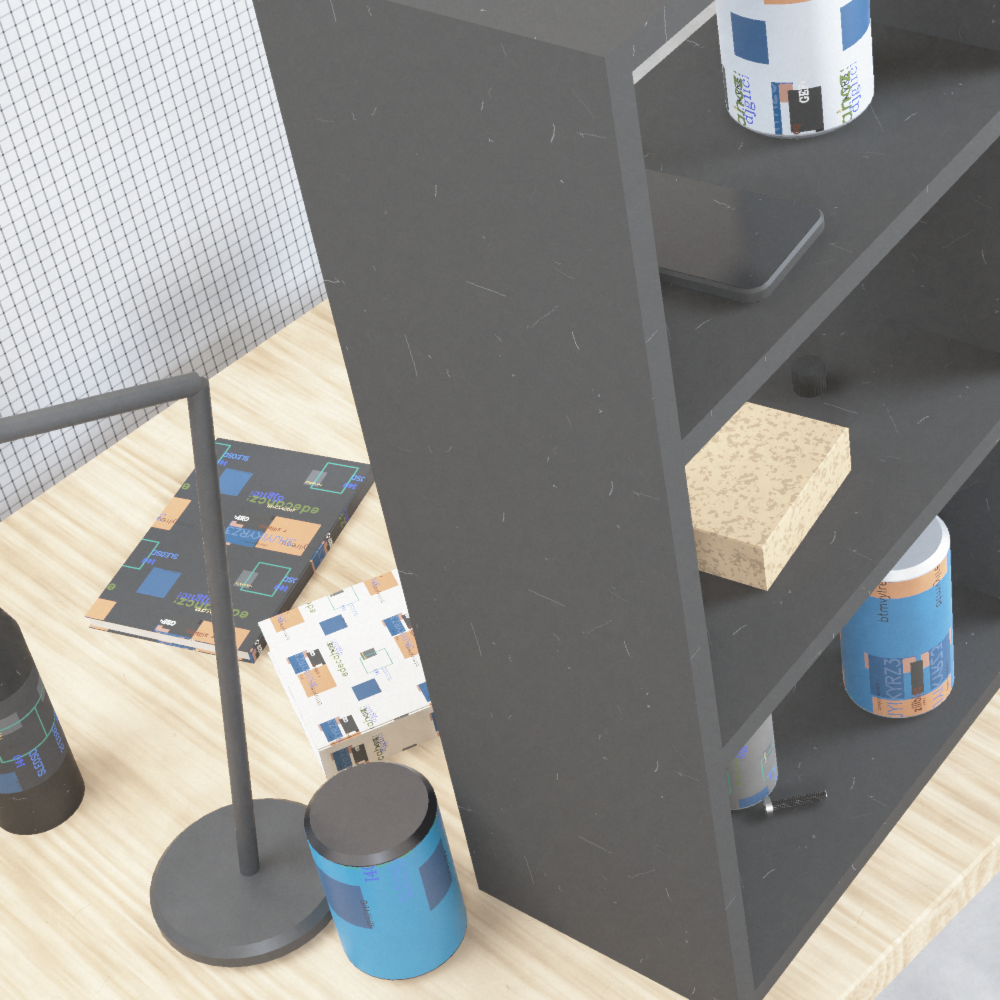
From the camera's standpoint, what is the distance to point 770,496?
117.7 cm

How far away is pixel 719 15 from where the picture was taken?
110.3cm

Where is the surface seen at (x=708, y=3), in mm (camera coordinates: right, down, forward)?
(80, -191, 872)

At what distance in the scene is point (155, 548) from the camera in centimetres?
157.7

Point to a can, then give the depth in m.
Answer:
(904, 634), 1.300 m

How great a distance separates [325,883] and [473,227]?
0.45 metres

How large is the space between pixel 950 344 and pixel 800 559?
0.628ft

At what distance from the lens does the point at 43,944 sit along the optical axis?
4.409 feet

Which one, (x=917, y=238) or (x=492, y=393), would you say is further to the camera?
(x=917, y=238)

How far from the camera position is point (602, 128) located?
33.55 inches

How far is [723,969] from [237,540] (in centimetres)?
52.5

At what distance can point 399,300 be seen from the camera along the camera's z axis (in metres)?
1.00

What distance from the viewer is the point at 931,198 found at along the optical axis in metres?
1.08

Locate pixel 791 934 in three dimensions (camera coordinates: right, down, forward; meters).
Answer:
(0.160, 0.239, 1.248)

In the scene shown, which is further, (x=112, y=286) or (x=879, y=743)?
(x=112, y=286)

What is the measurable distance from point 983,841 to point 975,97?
431mm

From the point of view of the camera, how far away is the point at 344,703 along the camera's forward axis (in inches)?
55.60

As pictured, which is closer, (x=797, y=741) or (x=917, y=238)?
(x=917, y=238)
